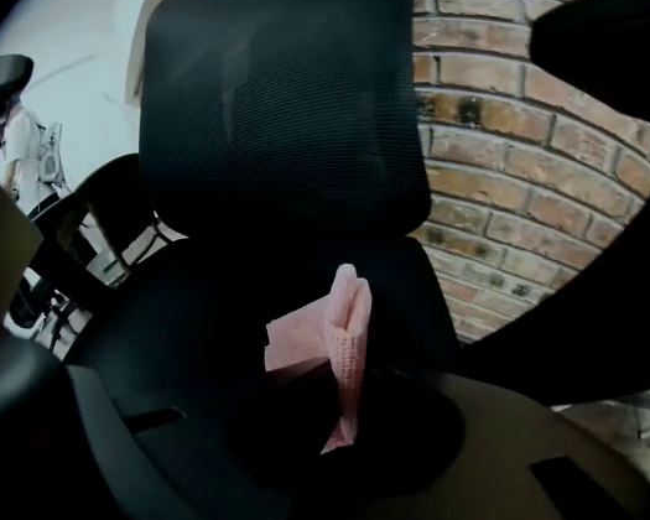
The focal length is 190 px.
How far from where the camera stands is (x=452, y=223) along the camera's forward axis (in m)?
0.29

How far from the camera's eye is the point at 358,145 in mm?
187

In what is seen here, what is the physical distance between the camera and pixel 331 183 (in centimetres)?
21.9

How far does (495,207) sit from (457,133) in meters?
0.14

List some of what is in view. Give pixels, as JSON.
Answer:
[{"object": "backrest", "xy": [279, 105]}]

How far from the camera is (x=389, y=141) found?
0.17m

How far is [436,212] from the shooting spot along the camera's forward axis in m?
0.30

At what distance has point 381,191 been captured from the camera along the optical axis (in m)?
0.20

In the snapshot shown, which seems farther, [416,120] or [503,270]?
[503,270]

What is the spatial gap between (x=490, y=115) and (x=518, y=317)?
1.311 ft

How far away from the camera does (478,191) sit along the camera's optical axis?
235 mm

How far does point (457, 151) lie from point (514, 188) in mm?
110

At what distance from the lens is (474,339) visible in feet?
1.25

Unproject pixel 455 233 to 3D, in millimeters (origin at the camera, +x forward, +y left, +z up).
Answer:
(298, -242, 51)

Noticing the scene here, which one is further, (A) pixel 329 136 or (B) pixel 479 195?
(B) pixel 479 195

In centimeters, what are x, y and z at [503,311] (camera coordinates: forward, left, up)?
(29.3, -38.3, -11.4)

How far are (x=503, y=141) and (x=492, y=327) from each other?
39.8 centimetres

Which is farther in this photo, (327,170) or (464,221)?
(464,221)
